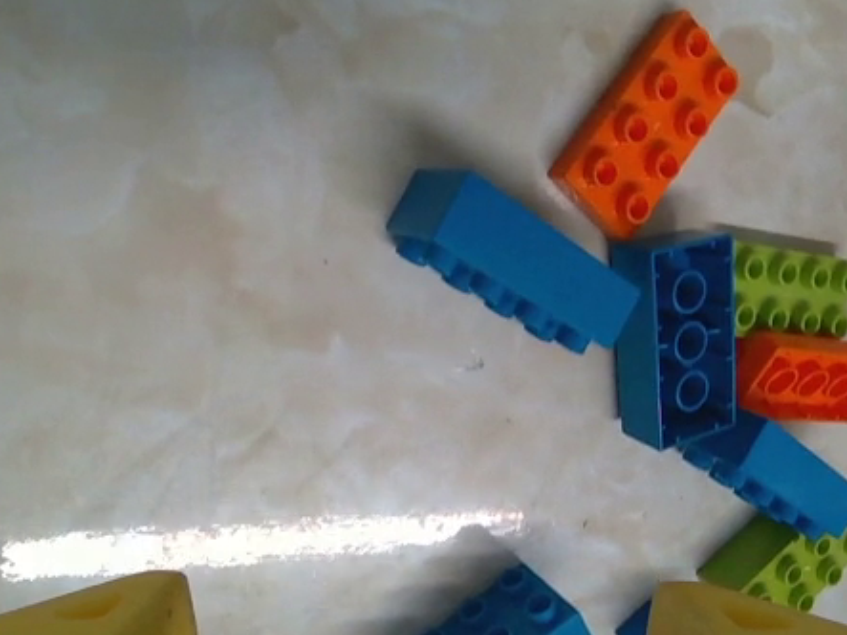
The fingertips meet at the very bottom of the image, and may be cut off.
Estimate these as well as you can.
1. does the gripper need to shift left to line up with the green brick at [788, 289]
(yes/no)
no
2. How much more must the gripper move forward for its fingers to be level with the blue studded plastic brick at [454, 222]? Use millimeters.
about 106 mm
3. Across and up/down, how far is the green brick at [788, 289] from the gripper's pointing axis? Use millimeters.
right 126 mm and down 26 mm
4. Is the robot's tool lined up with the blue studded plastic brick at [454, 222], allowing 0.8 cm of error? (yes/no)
no
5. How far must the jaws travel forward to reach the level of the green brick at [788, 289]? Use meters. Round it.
about 0.17 m
